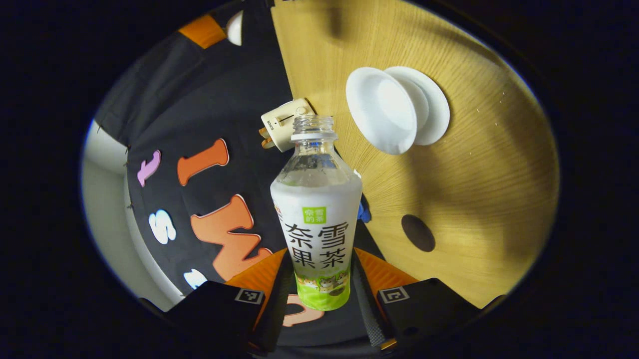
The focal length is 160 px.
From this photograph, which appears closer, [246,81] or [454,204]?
[454,204]

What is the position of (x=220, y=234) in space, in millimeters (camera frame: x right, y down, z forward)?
(-391, 236, 522)

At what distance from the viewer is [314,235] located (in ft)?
0.294

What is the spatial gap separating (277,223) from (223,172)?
32.4 centimetres

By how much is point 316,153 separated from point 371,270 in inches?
3.94

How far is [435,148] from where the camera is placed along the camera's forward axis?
143 millimetres

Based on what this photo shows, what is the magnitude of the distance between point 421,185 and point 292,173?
195mm

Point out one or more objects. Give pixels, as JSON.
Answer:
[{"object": "open teacup", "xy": [383, 111]}, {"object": "uncapped plastic water bottle", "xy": [318, 219]}, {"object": "dark round coaster", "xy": [418, 232]}, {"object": "wooden table", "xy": [475, 189]}, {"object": "white saucer", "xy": [435, 111]}]

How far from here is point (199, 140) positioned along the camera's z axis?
1.815ft

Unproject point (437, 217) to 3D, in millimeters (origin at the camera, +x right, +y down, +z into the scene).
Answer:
(178, 60, 184)

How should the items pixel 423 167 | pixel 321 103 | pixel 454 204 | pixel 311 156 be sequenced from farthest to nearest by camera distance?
pixel 321 103, pixel 423 167, pixel 454 204, pixel 311 156

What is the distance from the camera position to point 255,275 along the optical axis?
0.287ft

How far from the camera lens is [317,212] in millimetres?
84

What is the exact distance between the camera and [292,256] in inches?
4.25

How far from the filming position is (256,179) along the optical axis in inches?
23.25

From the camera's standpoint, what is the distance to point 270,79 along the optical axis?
0.498 m

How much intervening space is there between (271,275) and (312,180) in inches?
3.18

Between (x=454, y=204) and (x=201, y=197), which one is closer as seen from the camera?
(x=454, y=204)
